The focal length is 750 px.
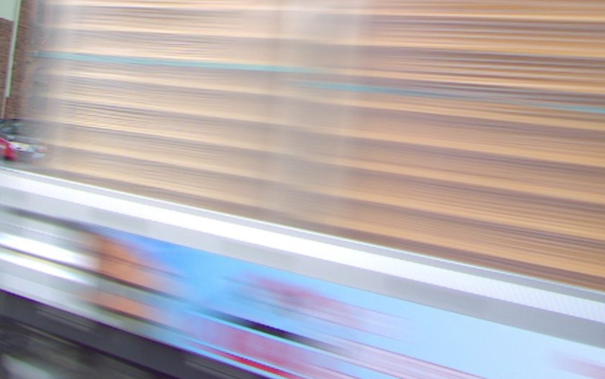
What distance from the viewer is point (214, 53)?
2439 mm

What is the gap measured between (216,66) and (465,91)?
0.84m

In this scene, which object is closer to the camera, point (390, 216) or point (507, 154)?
point (507, 154)

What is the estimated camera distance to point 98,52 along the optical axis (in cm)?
268

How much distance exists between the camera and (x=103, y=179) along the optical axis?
8.77 ft

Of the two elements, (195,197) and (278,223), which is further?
(195,197)

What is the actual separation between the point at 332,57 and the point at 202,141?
557 mm

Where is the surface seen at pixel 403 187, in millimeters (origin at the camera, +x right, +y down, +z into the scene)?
(272, -6, 1981)

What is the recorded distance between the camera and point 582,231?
1.62 metres

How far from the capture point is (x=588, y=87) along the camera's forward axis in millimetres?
1752

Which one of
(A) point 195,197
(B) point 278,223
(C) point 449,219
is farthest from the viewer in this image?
(A) point 195,197

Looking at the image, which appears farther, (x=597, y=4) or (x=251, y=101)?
(x=251, y=101)

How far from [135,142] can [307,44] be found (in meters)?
0.77

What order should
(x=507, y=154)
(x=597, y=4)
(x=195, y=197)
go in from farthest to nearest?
1. (x=195, y=197)
2. (x=507, y=154)
3. (x=597, y=4)

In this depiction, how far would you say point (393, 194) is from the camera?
2007 millimetres

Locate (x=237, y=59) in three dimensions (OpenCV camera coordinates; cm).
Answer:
(-20, -39, 237)

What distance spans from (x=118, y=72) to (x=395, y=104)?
111 centimetres

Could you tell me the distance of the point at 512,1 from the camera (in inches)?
70.3

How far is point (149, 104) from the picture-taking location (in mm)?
2587

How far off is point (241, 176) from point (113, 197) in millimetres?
515

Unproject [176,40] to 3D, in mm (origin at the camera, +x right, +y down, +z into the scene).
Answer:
(-404, -469, 2522)

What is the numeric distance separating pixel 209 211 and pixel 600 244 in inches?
50.0

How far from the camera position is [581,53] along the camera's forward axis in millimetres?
1654
